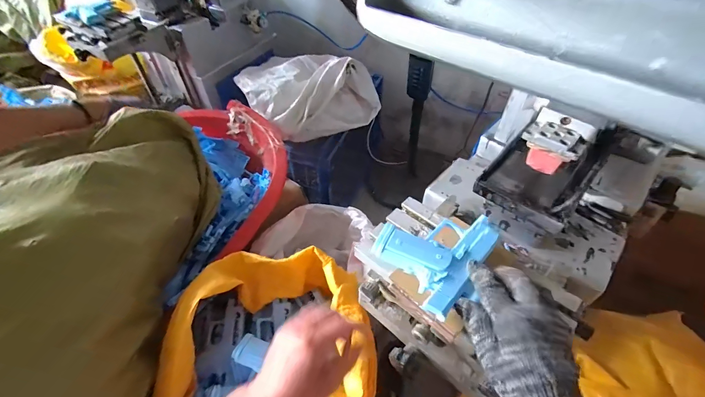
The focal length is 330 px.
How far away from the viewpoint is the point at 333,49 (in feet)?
5.407

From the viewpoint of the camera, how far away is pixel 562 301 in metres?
0.364

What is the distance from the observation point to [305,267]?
1.935ft

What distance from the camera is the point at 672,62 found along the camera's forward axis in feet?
0.452

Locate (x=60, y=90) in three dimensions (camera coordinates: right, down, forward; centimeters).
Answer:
(-127.2, -46.8, 141.7)

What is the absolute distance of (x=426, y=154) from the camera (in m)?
1.796

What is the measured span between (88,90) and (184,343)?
147.1cm

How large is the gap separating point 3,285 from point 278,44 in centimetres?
137.3

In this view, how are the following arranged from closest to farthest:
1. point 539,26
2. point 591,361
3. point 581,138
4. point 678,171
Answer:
point 539,26 < point 581,138 < point 591,361 < point 678,171

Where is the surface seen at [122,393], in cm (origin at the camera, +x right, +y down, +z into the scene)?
(-31.3, 26.5, 44.4)

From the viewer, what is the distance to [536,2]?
156 millimetres

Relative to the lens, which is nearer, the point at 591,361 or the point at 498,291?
the point at 498,291

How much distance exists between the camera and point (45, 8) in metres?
1.614

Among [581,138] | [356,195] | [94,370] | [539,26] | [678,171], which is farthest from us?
[356,195]

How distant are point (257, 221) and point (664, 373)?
860 mm

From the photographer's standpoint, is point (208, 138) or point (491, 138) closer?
point (491, 138)

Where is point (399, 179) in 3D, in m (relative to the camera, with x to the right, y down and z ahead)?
(0.270, -0.108, 1.886)

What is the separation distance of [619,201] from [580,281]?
0.205 m

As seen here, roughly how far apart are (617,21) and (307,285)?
56.3 centimetres

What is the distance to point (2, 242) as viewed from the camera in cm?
41.8

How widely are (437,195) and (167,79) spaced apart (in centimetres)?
129.8

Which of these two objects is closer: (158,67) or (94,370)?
(94,370)

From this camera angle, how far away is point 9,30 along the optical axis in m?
1.712
